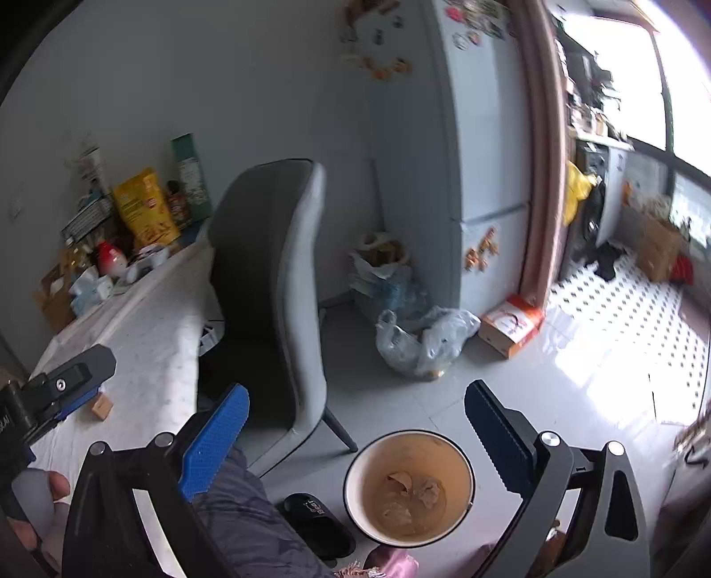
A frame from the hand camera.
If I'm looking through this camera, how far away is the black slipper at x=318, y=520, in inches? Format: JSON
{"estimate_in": 24.5}
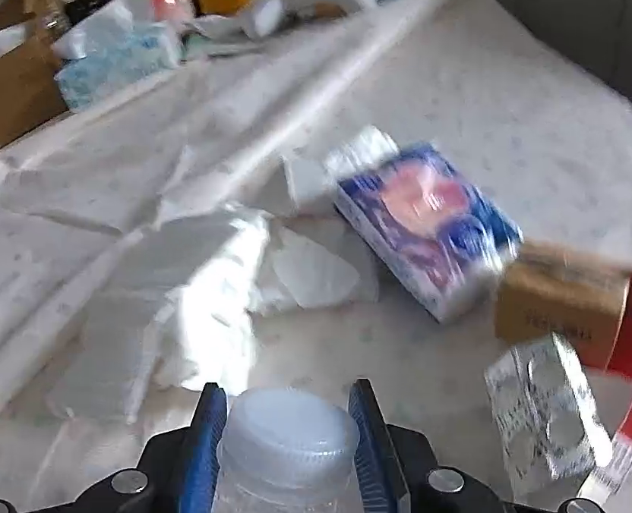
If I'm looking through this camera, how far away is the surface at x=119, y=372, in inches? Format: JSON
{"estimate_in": 5.9}
